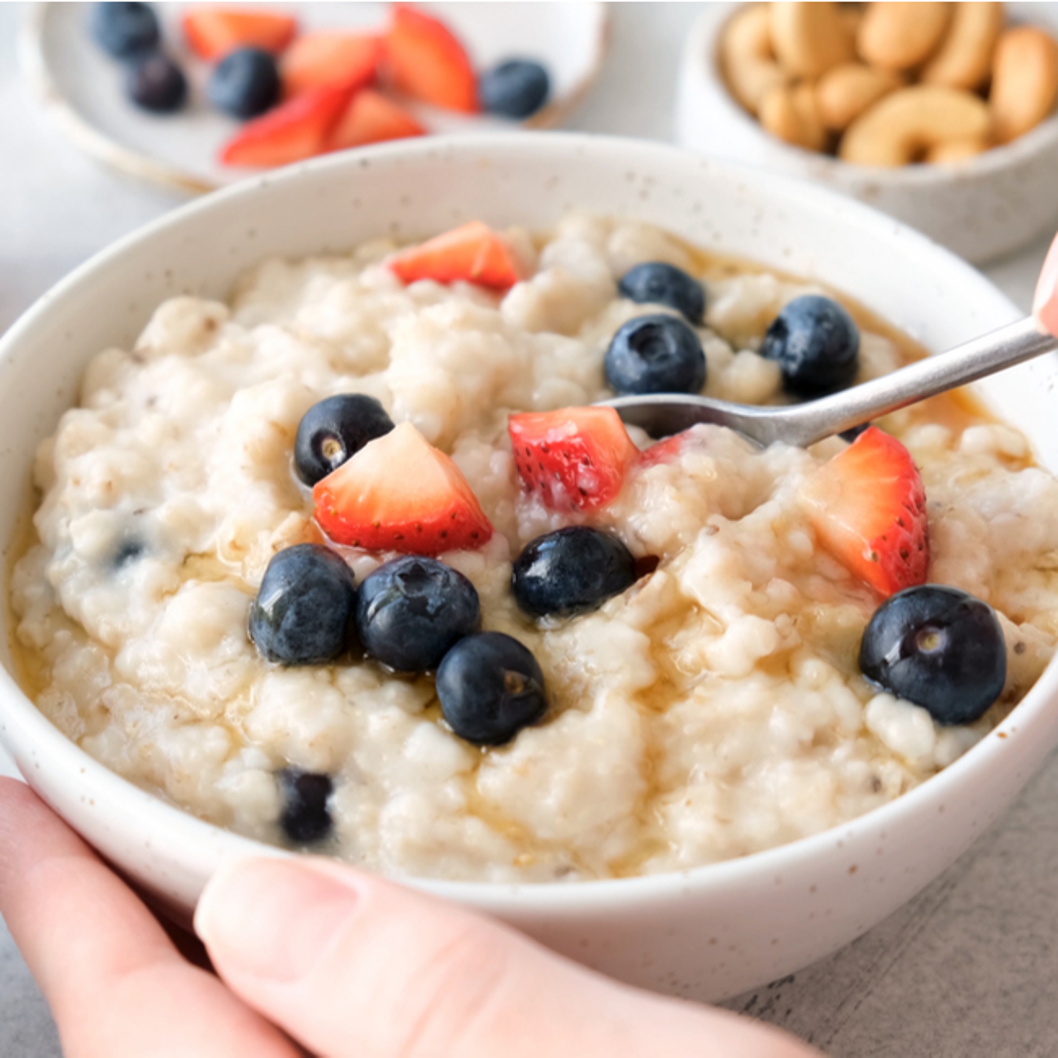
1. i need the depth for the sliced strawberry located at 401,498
21.1 centimetres.
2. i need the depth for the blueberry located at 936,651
19.6 centimetres.
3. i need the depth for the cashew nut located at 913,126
33.4 centimetres.
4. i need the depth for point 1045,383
23.0 centimetres.
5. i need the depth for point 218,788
19.8 centimetres.
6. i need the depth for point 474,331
23.6 centimetres.
